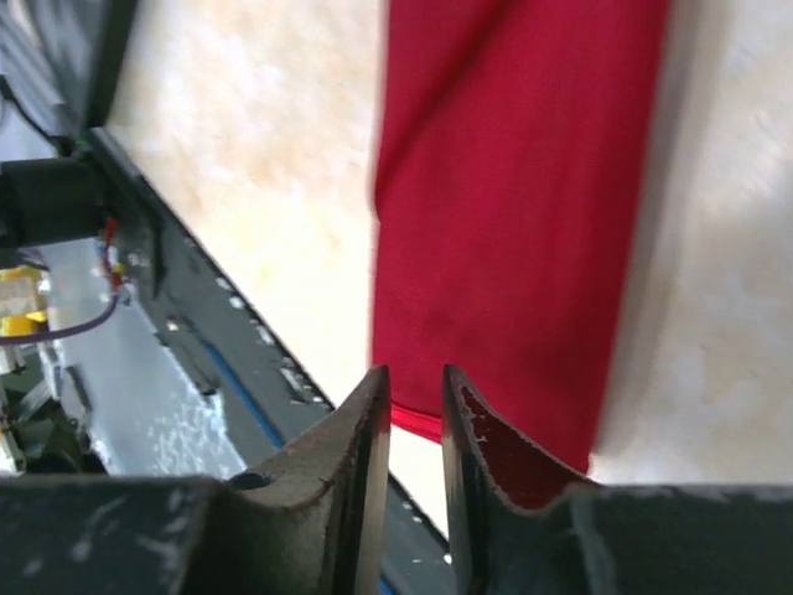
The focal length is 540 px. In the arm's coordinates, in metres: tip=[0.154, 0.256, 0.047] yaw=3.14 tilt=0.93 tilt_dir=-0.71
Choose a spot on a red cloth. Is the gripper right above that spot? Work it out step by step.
Red cloth: at (523, 77)
Going straight down, the gripper lands at: (488, 343)
Error right in the image ~ 0.009 m
Error up in the image ~ 0.078 m
Image right, in the arm's axes = (cos(yaw), sin(yaw)) = (cos(3.14), sin(3.14)) = (-1.000, 0.002)
Image up, in the arm's axes = (-sin(yaw), cos(yaw)) = (-0.002, -1.000)
Move = error right * image right + error up * image up = 0.009 * (-1.000, 0.002) + 0.078 * (-0.002, -1.000) = (-0.009, -0.078) m
New position = tip + move = (0.154, 0.256) + (-0.009, -0.078) = (0.145, 0.178) m
Distance to move = sqrt((-0.009)**2 + (-0.078)**2) = 0.079 m
Lined up (within 0.02 m)? 0.079 >= 0.02, so no
